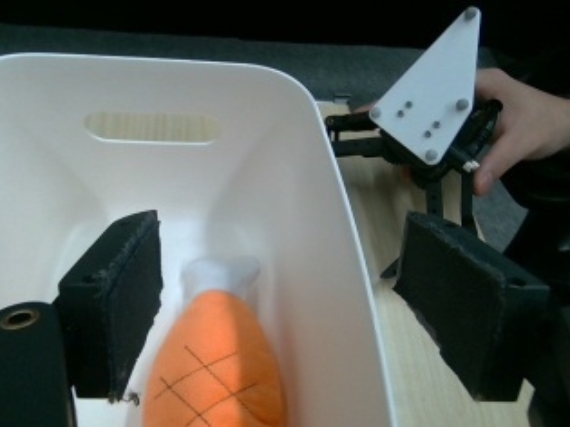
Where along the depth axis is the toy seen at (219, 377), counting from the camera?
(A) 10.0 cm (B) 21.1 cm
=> B
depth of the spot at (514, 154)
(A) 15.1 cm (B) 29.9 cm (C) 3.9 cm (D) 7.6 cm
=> B
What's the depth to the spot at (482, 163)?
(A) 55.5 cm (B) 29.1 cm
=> B
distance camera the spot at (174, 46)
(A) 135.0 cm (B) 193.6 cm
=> A
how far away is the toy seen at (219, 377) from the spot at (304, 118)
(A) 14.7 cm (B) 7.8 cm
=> A
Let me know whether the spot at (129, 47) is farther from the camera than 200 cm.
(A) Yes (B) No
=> B
